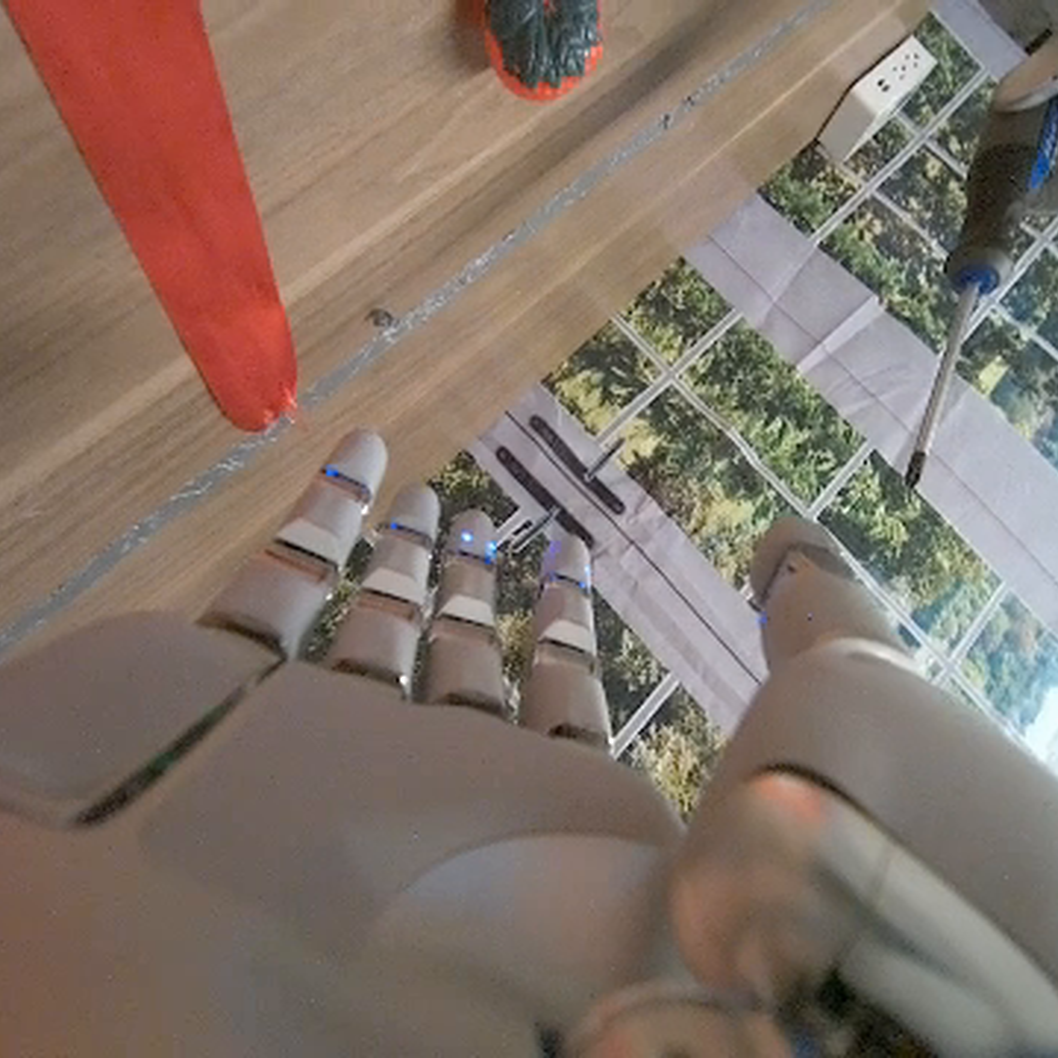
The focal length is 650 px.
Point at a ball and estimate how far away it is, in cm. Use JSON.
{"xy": [539, 36], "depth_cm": 21.7}
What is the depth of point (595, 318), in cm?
63.8
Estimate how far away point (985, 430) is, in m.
0.74
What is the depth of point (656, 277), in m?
0.71
